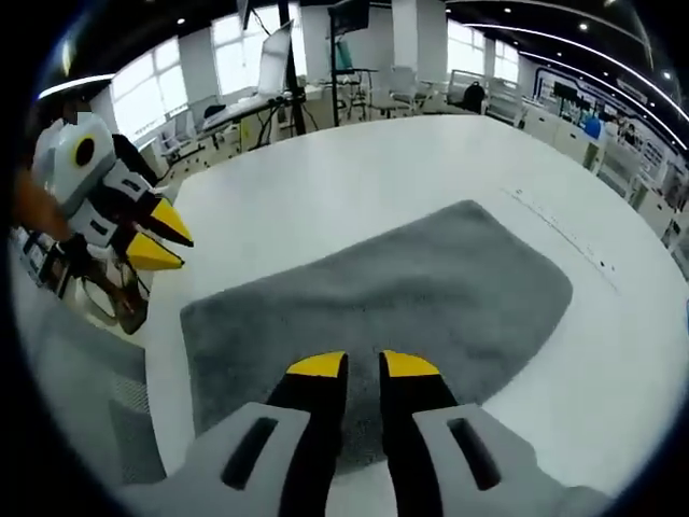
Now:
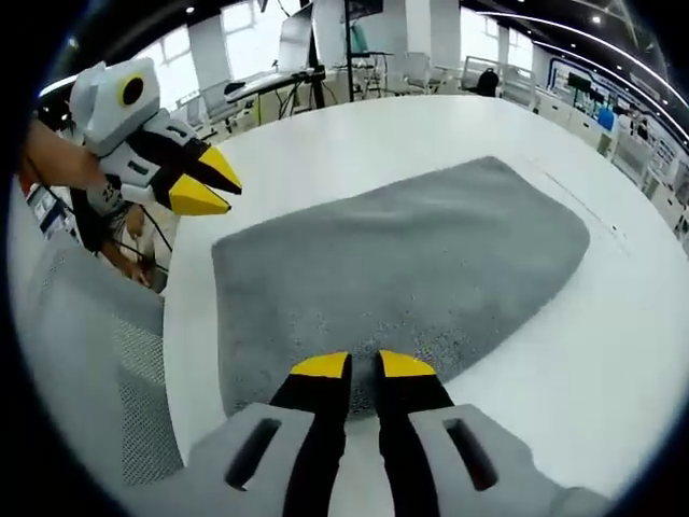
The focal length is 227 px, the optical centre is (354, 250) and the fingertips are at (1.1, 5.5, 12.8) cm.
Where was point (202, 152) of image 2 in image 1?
[154, 207]
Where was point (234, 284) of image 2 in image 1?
[200, 351]
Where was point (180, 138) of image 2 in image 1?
[134, 192]
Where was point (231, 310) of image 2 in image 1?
[204, 377]
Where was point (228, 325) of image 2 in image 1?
[202, 393]
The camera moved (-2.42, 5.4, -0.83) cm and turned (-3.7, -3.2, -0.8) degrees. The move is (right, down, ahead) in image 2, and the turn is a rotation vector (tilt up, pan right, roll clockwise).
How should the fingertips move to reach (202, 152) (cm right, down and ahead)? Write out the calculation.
In image 1: (154, 207)
Lens distortion: too large to triangulate
Depth ≈ 15.5 cm
Right of the camera ≈ -13.6 cm
Down from the camera ≈ -8.8 cm
Offset = (right, down, depth) - fingertips = (-13.6, -8.8, 15.5) - (1.1, 5.5, 12.8) = (-14.7, -14.3, 2.7) cm
Would closing now pinch that exact spot? no
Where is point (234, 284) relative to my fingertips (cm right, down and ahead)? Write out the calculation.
In image 1: (200, 351)
Lens distortion: too large to triangulate
Depth ≈ 18.1 cm
Right of the camera ≈ -10.8 cm
Down from the camera ≈ 3.1 cm
Offset = (right, down, depth) - fingertips = (-10.8, 3.1, 18.1) - (1.1, 5.5, 12.8) = (-11.9, -2.4, 5.3) cm
Would closing now pinch that exact spot? no
